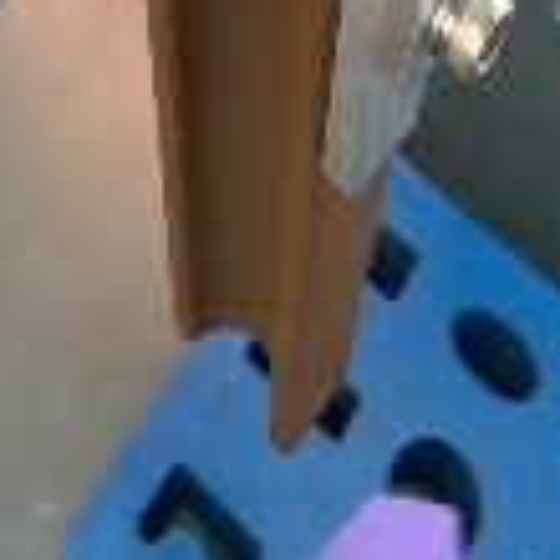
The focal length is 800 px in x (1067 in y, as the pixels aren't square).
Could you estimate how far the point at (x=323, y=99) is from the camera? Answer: 13.0 centimetres from the camera.
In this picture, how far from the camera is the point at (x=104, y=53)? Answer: Approximately 51.3 centimetres.
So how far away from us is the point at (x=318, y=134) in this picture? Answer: That's 13.6 centimetres.
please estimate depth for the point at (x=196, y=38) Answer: I'd say 16.2 centimetres.
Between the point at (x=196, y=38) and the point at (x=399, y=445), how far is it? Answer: They're about 25.2 centimetres apart.
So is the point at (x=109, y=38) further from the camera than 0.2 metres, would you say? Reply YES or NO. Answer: YES.
